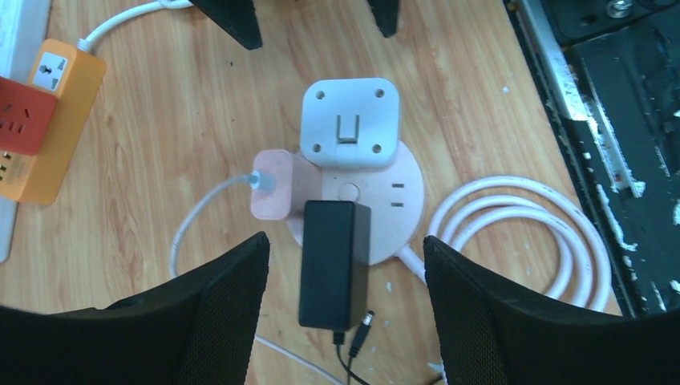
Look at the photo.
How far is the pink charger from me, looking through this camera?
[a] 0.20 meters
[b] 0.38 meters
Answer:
[a]
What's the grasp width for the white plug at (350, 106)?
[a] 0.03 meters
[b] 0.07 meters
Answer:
[b]
